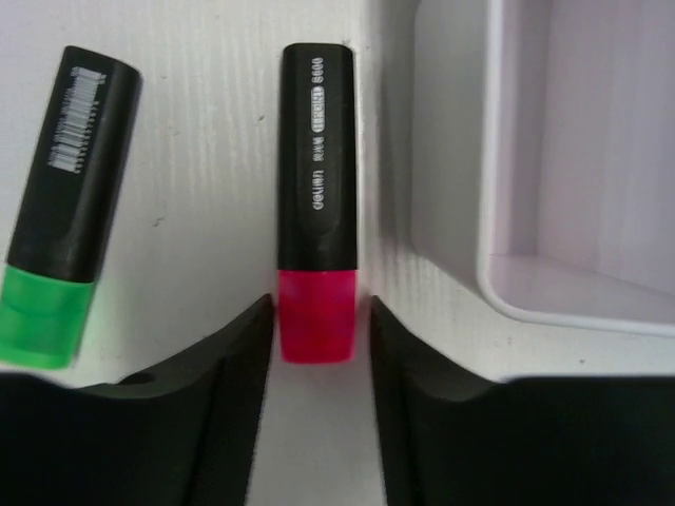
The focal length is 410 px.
* **measured depth of the spot at pixel (x=90, y=174) (millimeters):** 130
* **the spot at pixel (x=180, y=459) vs the spot at pixel (x=650, y=412) nearer:** spot at pixel (x=650, y=412)
* **the spot at pixel (x=141, y=256) distance from the spot at pixel (x=180, y=459) (millimeters):** 102
* **measured depth of the spot at pixel (x=141, y=256) (millimeters):** 147
